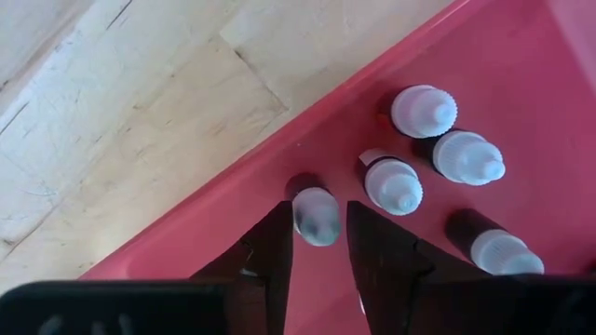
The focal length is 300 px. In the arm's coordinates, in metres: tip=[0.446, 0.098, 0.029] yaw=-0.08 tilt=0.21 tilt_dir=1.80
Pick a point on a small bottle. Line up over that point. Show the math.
Small bottle: pixel (392, 182)
Spot straight below the gripper: (325, 217)
Offset right in the picture ≈ 0.020 m
Offset up in the picture ≈ 0.015 m
Picture right, in the arm's axes = (cos(yaw), sin(yaw)) = (cos(-0.08), sin(-0.08)) = (0.997, -0.080)
Picture up, in the arm's axes = (-sin(yaw), cos(yaw)) = (0.080, 0.997)
Move = offset right × picture right + offset up × picture up = 0.020 × (0.997, -0.080) + 0.015 × (0.080, 0.997) = (0.021, 0.013) m
Target = tip + move = (0.446, 0.098) + (0.021, 0.013) = (0.467, 0.111) m
Distance to move = √(0.021² + 0.013²) = 0.025 m
Lined up before the move (within 0.02 m)? 0.025 ≥ 0.02, so no
